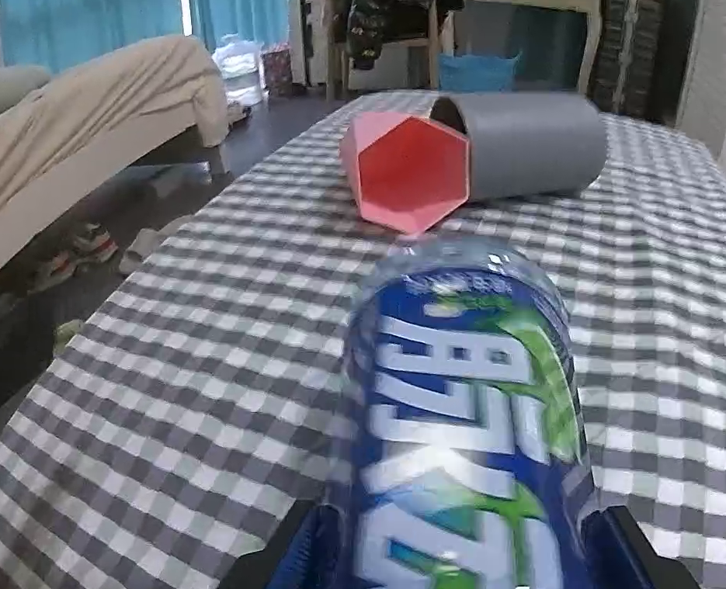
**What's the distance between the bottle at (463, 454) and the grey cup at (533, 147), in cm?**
23

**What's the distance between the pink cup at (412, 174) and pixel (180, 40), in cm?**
153

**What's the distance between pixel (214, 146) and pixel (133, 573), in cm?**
172

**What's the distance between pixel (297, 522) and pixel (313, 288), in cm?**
15

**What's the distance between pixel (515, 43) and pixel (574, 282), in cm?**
257

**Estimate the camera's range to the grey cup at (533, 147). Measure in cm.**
26

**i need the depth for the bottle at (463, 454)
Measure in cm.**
8

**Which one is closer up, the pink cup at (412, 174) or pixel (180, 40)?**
pink cup at (412, 174)

